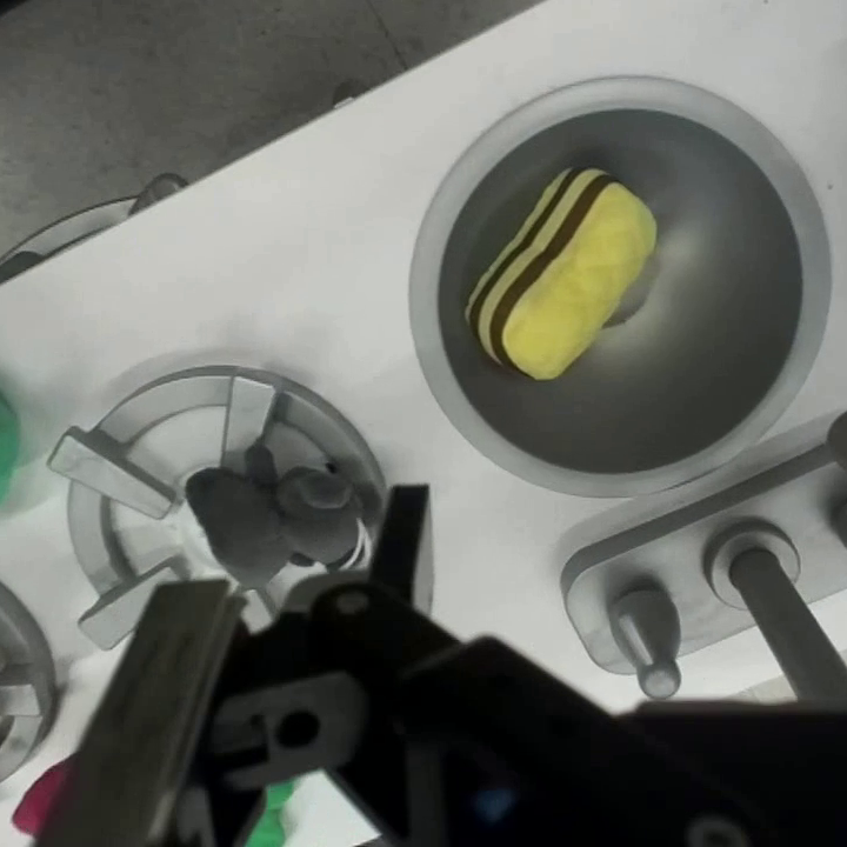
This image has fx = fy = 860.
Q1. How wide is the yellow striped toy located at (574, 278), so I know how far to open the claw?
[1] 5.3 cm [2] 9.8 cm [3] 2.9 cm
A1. 1

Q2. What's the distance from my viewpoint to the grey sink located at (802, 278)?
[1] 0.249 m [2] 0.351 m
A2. 2

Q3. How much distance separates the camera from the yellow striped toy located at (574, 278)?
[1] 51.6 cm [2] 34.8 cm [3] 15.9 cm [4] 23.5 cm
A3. 2

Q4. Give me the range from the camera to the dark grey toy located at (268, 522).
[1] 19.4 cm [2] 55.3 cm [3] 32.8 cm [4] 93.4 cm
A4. 3

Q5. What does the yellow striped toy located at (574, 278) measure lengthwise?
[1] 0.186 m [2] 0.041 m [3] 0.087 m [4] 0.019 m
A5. 3

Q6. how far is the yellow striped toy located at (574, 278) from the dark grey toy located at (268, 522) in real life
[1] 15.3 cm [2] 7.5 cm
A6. 1

